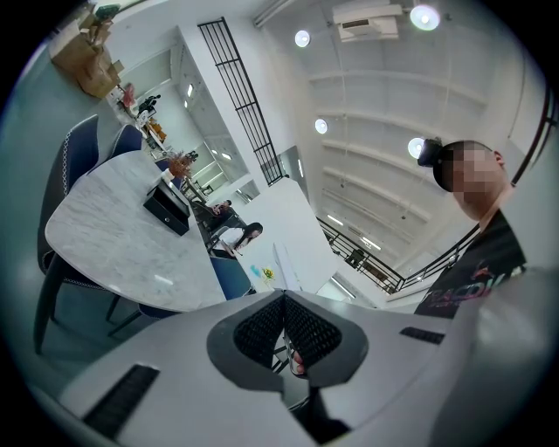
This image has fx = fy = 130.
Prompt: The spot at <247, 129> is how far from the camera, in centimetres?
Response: The spot at <247, 129> sits about 351.5 cm away.

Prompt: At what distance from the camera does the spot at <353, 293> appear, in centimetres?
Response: Maybe 416.3 cm.

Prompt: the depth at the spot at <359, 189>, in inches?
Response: Somewhere near 201.2 in.

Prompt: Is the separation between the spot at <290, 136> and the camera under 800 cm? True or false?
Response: true

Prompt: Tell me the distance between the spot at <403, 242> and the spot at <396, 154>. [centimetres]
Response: It comes to 379.1 cm.

